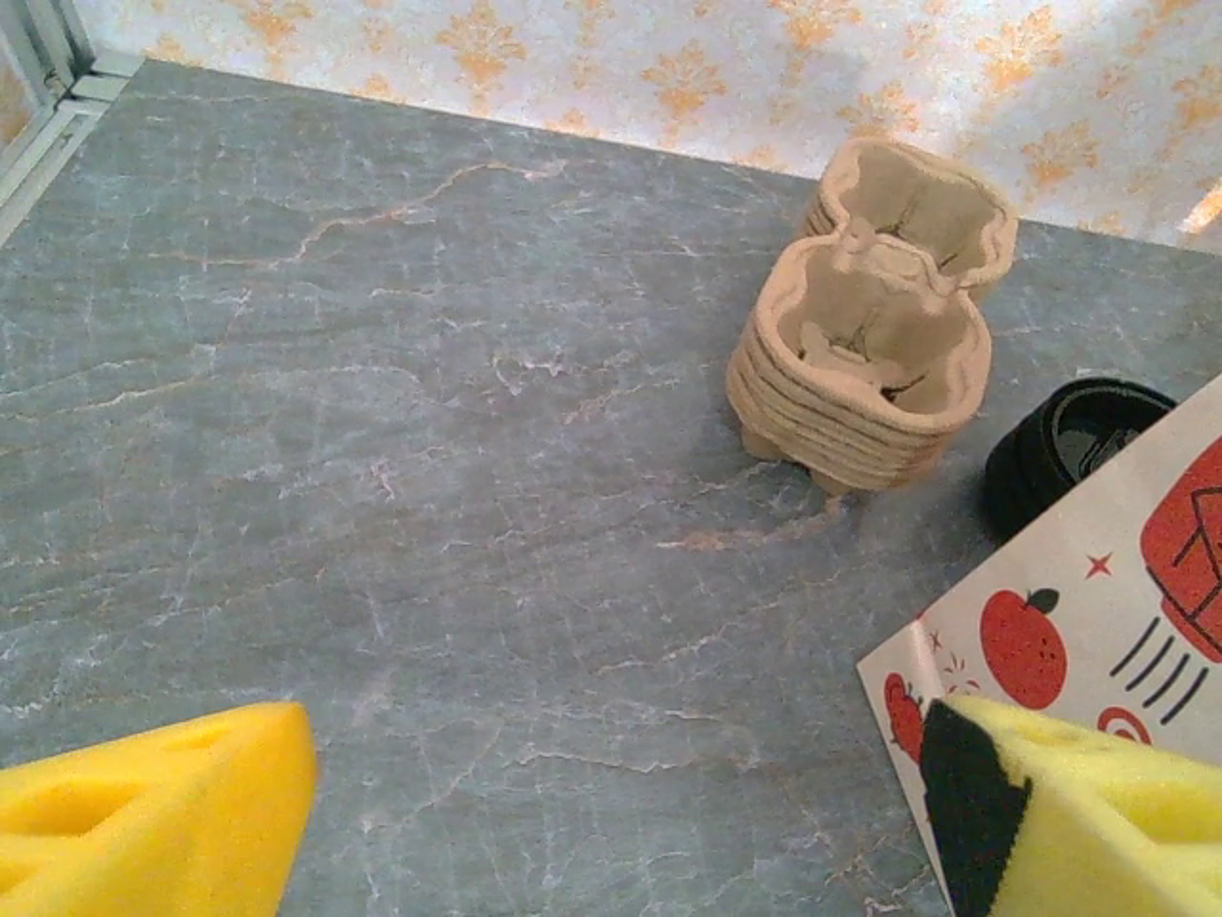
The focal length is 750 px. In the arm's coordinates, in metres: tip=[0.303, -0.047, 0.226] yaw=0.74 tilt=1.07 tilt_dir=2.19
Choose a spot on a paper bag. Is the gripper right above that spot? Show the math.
Paper bag: pixel (1089, 625)
Going straight down, the gripper lands at: (496, 897)
Gap right in the image: about 0.151 m
Gap up in the image: about 0.056 m
Image right, in the arm's axes = (cos(yaw), sin(yaw)) = (cos(0.74), sin(0.74)) = (0.738, 0.674)
Image up, in the arm's axes = (-sin(yaw), cos(yaw)) = (-0.674, 0.738)
Move = gap right * image right + gap up * image up = 0.151 * (0.738, 0.674) + 0.056 * (-0.674, 0.738) = (0.074, 0.143) m
Target = tip + move = (0.303, -0.047) + (0.074, 0.143) = (0.377, 0.096) m
Distance to move = sqrt(0.074^2 + 0.143^2) = 0.161 m
Lined up (within 0.02 m)? 0.161 >= 0.02, so no
